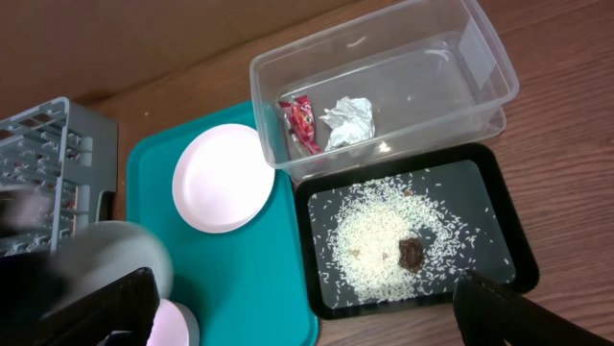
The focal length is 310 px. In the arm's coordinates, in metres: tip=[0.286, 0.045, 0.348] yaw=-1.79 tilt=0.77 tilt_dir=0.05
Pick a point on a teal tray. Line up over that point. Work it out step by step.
Teal tray: pixel (240, 279)
Where the gripper would land: (370, 275)
Offset right in the picture ~ -0.194 m
Offset up in the picture ~ -0.008 m
Picture right, in the arm's axes = (cos(yaw), sin(yaw)) = (cos(-1.79), sin(-1.79)) = (-0.217, -0.976)
Picture up, in the arm's axes = (-sin(yaw), cos(yaw)) = (0.976, -0.217)
Move = offset right * picture right + offset up * picture up = -0.194 * (-0.217, -0.976) + (-0.008) * (0.976, -0.217) = (0.034, 0.191) m
New position = tip + move = (0.286, 0.045) + (0.034, 0.191) = (0.320, 0.236) m
Distance to move = sqrt(0.034**2 + 0.191**2) = 0.194 m
Lined up before the move (within 0.02 m)? 0.194 >= 0.02, so no
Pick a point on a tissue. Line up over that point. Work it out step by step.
Tissue: pixel (348, 118)
Where the gripper would land: (370, 275)
Offset right in the picture ~ -0.017 m
Offset up in the picture ~ 0.213 m
Picture right, in the arm's axes = (cos(yaw), sin(yaw)) = (cos(-1.79), sin(-1.79)) = (-0.217, -0.976)
Picture up, in the arm's axes = (-sin(yaw), cos(yaw)) = (0.976, -0.217)
Move = offset right * picture right + offset up * picture up = -0.017 * (-0.217, -0.976) + 0.213 * (0.976, -0.217) = (0.212, -0.030) m
New position = tip + move = (0.286, 0.045) + (0.212, -0.030) = (0.498, 0.015) m
Distance to move = sqrt(0.212**2 + (-0.030)**2) = 0.214 m
Lined up before the move (within 0.02 m)? 0.214 >= 0.02, so no
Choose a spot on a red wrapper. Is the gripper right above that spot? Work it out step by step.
Red wrapper: pixel (297, 109)
Where the gripper would land: (370, 275)
Offset right in the picture ~ -0.102 m
Offset up in the picture ~ 0.257 m
Picture right, in the arm's axes = (cos(yaw), sin(yaw)) = (cos(-1.79), sin(-1.79)) = (-0.217, -0.976)
Picture up, in the arm's axes = (-sin(yaw), cos(yaw)) = (0.976, -0.217)
Move = offset right * picture right + offset up * picture up = -0.102 * (-0.217, -0.976) + 0.257 * (0.976, -0.217) = (0.273, 0.044) m
New position = tip + move = (0.286, 0.045) + (0.273, 0.044) = (0.559, 0.089) m
Distance to move = sqrt(0.273**2 + 0.044**2) = 0.277 m
Lined up (within 0.02 m)? 0.277 >= 0.02, so no
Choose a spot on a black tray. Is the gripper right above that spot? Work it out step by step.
Black tray: pixel (474, 177)
Where the gripper would land: (370, 275)
Offset right in the picture ~ 0.146 m
Offset up in the picture ~ 0.129 m
Picture right, in the arm's axes = (cos(yaw), sin(yaw)) = (cos(-1.79), sin(-1.79)) = (-0.217, -0.976)
Picture up, in the arm's axes = (-sin(yaw), cos(yaw)) = (0.976, -0.217)
Move = offset right * picture right + offset up * picture up = 0.146 * (-0.217, -0.976) + 0.129 * (0.976, -0.217) = (0.094, -0.170) m
New position = tip + move = (0.286, 0.045) + (0.094, -0.170) = (0.380, -0.125) m
Distance to move = sqrt(0.094**2 + (-0.170)**2) = 0.194 m
Lined up (within 0.02 m)? 0.194 >= 0.02, so no
